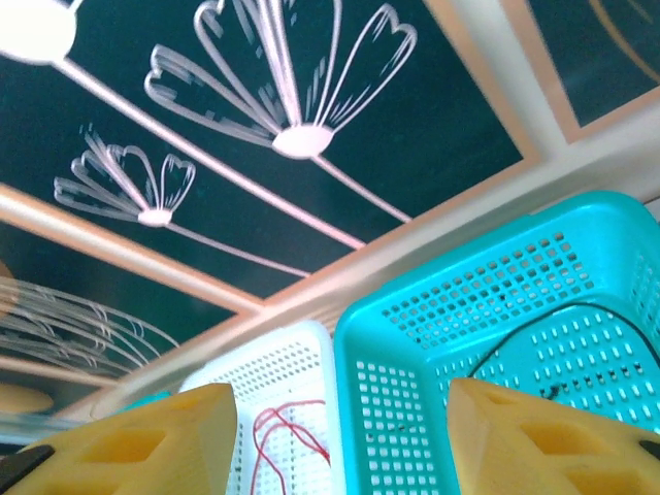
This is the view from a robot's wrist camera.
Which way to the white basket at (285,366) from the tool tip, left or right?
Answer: left
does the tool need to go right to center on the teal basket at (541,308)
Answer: yes
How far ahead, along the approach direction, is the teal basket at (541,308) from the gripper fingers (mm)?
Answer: 234mm
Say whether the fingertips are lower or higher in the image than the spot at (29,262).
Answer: lower
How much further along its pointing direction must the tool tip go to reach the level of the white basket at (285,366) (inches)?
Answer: 11.9in
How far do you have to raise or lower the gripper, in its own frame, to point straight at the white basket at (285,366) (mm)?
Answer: down: 263mm
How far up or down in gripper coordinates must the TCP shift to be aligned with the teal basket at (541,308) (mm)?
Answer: down: 135mm
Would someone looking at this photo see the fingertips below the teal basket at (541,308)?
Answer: yes
